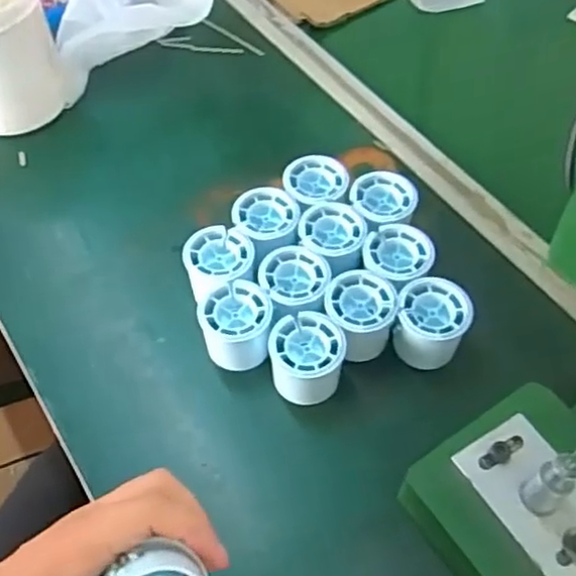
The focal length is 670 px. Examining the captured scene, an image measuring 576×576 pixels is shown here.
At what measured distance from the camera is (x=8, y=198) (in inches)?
25.50

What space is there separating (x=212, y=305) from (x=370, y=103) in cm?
32.6

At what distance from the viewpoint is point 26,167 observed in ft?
2.199

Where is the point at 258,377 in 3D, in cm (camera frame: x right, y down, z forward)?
(-2.3, 7.1, 53.3)

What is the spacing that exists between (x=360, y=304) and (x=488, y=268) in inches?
5.86

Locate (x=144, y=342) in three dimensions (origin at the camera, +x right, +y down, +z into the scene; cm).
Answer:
(-11.8, 4.5, 55.5)

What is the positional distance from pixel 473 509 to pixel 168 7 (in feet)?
1.985

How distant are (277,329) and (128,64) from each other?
1.388ft

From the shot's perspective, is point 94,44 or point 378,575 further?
point 94,44

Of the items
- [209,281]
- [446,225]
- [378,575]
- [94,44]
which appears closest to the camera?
[378,575]

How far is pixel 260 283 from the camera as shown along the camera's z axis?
521 millimetres

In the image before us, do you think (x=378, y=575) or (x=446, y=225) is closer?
(x=378, y=575)

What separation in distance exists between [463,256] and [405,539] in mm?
261

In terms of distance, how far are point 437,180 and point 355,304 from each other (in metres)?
0.193

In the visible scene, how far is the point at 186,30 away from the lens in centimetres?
77.0

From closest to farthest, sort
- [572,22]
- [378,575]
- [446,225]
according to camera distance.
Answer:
[378,575] → [446,225] → [572,22]

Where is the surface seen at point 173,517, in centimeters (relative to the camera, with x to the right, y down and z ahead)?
(-5.7, 11.5, 33.3)

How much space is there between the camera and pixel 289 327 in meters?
0.501

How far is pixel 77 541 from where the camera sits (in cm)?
32.6

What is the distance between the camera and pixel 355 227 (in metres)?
0.559

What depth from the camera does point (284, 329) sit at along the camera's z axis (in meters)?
0.500

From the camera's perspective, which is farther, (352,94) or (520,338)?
(352,94)

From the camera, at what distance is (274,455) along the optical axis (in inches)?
19.82
